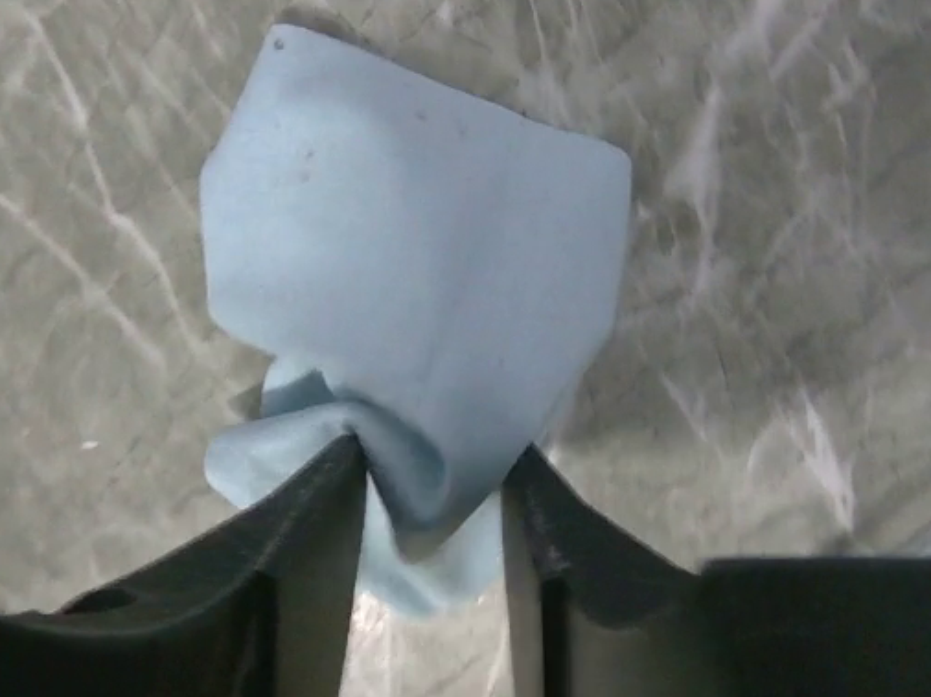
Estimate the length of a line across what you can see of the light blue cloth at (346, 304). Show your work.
Physical span ≈ 7.0 cm
Endpoints: (205, 240), (558, 402)
Apparent span = √((558 − 205)² + (402 − 240)²) = 388 px
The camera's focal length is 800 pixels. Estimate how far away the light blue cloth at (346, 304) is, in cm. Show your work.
Depth = focal length × physical span / apparent span = 800 × 7.0 / 388 = 14.4 cm
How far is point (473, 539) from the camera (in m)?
0.154
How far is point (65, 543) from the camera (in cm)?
17.9
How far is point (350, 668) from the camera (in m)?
0.181
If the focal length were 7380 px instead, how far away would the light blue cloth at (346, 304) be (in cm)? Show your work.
Depth = focal length × physical span / apparent span = 7380 × 7.0 / 388 = 133.1 cm
